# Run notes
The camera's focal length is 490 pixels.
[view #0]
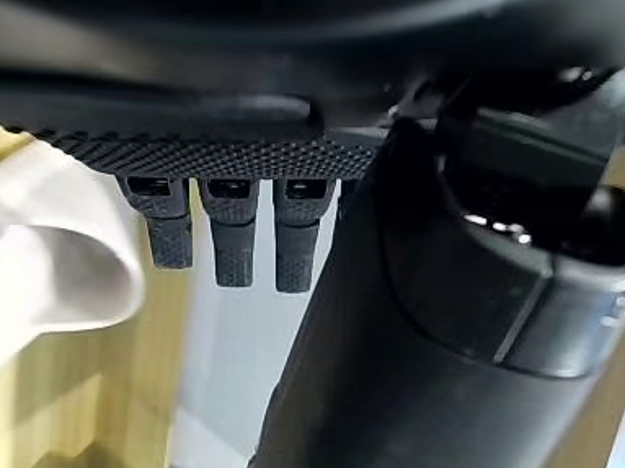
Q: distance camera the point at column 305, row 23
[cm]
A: approximately 4.7cm
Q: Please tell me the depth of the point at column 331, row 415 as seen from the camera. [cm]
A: approximately 6.3cm
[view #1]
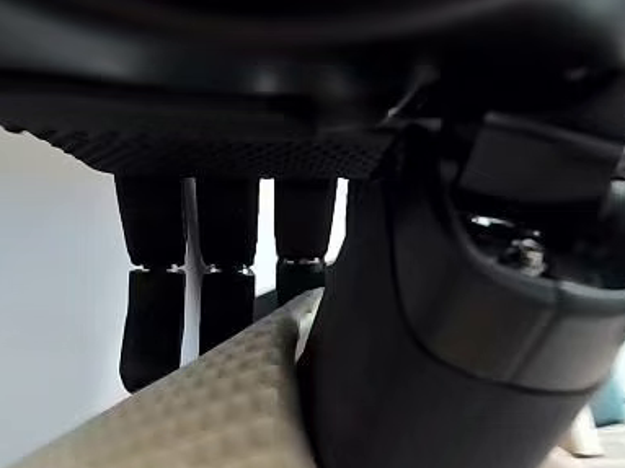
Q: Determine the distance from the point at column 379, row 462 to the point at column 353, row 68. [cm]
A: approximately 5.0cm
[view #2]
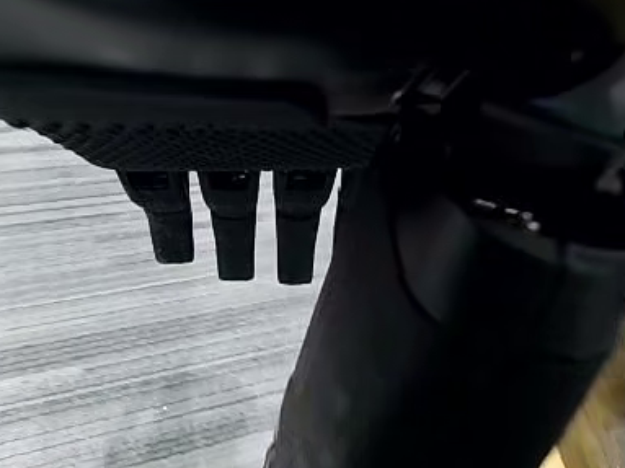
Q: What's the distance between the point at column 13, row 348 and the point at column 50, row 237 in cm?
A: approximately 13.1cm
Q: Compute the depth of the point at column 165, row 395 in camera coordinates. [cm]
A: approximately 51.8cm
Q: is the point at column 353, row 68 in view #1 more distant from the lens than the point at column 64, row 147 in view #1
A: nope
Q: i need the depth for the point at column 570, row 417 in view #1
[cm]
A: approximately 6.3cm
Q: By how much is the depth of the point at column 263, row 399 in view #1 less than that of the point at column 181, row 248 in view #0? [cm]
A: 8.1cm
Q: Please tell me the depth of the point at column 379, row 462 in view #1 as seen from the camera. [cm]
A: approximately 6.5cm
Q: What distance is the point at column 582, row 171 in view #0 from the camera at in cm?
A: approximately 5.3cm
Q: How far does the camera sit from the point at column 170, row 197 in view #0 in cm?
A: approximately 12.9cm
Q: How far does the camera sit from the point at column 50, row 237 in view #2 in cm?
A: approximately 55.6cm
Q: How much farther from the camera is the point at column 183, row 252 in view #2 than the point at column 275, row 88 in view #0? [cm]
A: 10.3cm
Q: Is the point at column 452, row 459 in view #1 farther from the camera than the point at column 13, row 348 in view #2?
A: nope
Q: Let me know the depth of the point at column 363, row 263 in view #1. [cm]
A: approximately 6.4cm
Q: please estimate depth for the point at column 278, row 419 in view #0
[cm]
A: approximately 7.5cm
